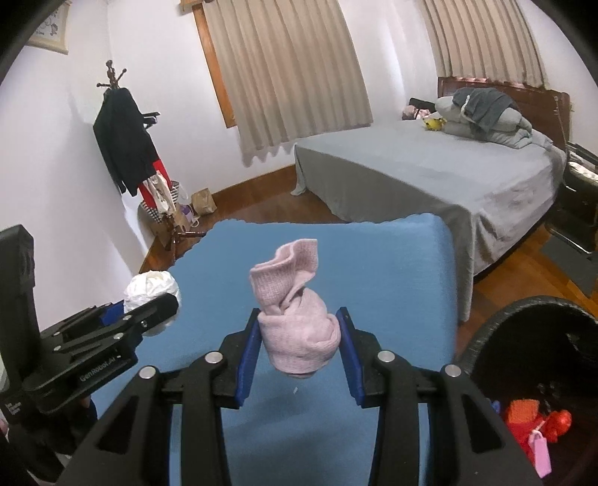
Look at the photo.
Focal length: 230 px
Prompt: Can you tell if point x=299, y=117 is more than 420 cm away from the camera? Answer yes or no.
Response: no

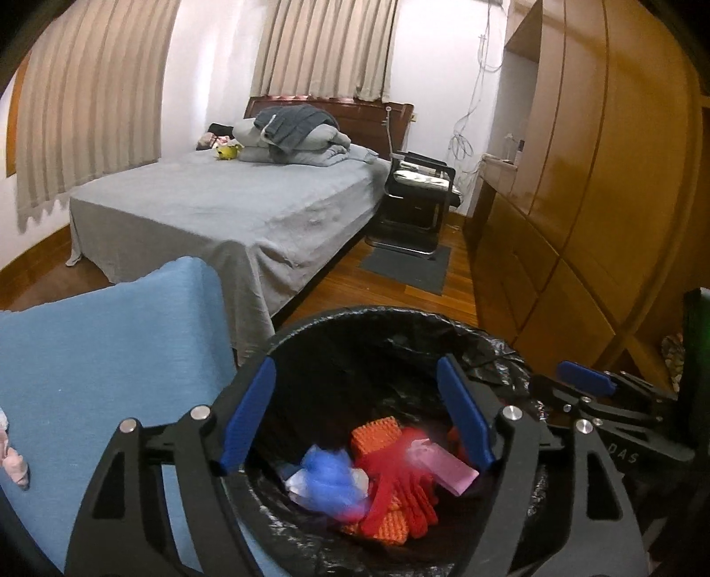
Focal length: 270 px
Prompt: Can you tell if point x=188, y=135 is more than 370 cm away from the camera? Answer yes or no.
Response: no

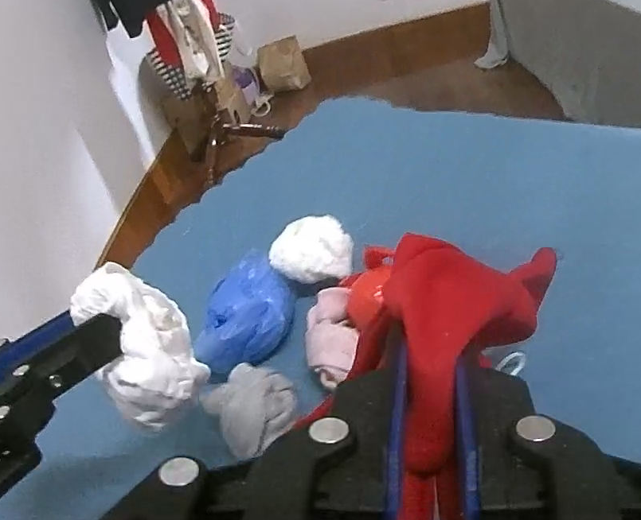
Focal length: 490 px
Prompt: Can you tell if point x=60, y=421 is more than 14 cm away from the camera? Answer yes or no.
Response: yes

